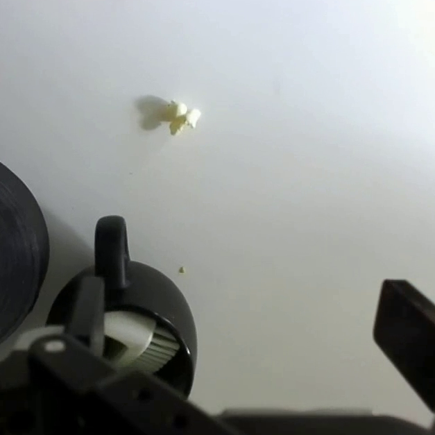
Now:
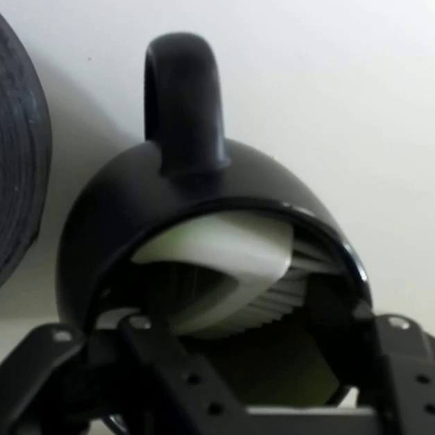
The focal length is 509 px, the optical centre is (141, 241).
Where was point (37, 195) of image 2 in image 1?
[34, 286]
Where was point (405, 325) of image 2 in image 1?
on the gripper
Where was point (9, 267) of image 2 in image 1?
[16, 324]
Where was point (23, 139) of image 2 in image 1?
[28, 257]
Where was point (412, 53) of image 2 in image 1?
[265, 211]
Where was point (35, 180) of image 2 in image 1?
[33, 278]
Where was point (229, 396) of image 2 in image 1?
on the gripper
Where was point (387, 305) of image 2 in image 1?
[265, 367]
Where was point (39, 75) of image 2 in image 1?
[44, 217]
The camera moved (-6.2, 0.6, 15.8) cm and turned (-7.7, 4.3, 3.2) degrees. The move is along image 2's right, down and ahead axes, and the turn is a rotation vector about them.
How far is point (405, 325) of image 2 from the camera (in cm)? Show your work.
Match in image 1: it moves with the camera, so can't triangulate
Depth ≈ 12.4 cm
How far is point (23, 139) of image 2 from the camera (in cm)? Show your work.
Match in image 1: (28, 257)
Lens distortion: small
Corrected for the turn = (28, 257) rotated by (7.7, -4.3, -3.2) degrees = (-14, 196)
Parallax in y = 196 − 139 = 57 px
Pixels from centre = 196 − 241 = -45 px
Depth = (focal length × move down − pixels from centre × move ahead) ÷ parallax = (509 × 0.6 − (-45) × 15.8) ÷ 57 = (305.4 − (-711)) ÷ 57 = 1016.4 ÷ 57 = 17.8 cm
